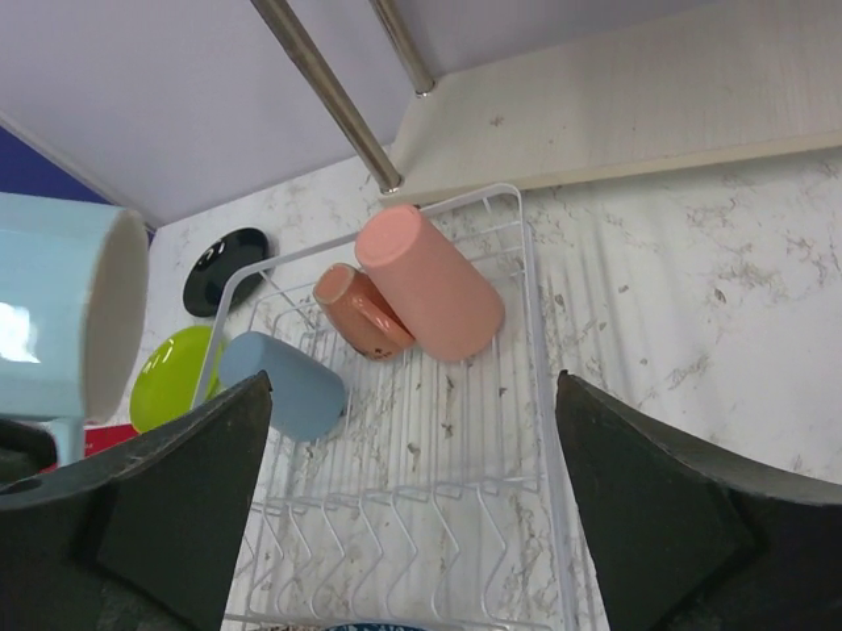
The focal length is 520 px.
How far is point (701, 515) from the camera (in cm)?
7.4
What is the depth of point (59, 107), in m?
0.717
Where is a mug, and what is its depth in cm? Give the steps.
Pixel: (358, 312)
Edge pixels: (328, 271), (392, 356)
Size in the image = √((392 − 328)² + (356 − 271)²) = 106 px
Actual size ≈ 10.0 cm
Distance from the camera = focal length × actual size / size in the image = 520 × 10.0 / 106 = 49.1 cm
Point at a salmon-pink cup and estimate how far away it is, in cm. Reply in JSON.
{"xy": [426, 283], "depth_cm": 39.4}
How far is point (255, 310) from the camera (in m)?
0.667
